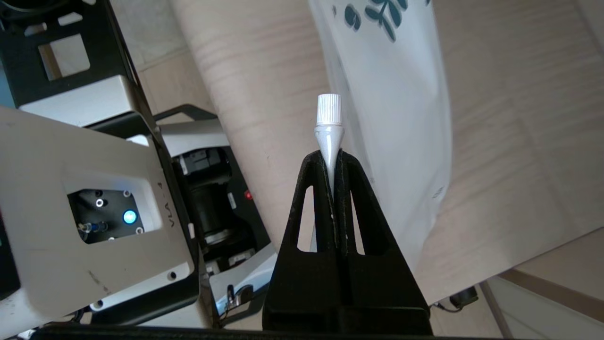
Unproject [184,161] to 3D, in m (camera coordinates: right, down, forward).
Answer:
(-0.333, -0.024, 0.853)

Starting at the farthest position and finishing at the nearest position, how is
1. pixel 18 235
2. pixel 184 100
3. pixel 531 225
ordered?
pixel 184 100
pixel 531 225
pixel 18 235

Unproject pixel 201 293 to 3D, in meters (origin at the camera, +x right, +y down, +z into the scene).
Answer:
(-0.133, 0.162, 0.398)

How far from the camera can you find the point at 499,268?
275mm

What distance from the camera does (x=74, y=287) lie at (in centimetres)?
19.8

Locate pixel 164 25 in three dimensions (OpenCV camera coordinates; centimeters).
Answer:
(-52.2, -54.4, 113.9)

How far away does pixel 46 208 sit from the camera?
0.652ft

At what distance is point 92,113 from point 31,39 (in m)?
0.145

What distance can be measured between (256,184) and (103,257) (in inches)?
5.42

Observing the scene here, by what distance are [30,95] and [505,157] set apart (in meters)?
0.579

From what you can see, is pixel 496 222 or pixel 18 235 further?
pixel 496 222

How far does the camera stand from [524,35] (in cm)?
29.7

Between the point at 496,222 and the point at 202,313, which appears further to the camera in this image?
the point at 202,313

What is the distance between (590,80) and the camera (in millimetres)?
290

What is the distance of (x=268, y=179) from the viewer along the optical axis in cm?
29.0

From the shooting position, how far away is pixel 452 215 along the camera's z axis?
0.282m

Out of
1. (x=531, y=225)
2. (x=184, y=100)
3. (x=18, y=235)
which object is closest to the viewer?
(x=18, y=235)

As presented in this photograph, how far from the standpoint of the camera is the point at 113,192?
0.420 metres

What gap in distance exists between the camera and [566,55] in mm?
293

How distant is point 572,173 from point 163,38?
4.126 feet

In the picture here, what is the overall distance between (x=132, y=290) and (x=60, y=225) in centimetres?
22.1

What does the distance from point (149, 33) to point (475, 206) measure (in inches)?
49.77

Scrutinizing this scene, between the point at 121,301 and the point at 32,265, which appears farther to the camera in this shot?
the point at 121,301
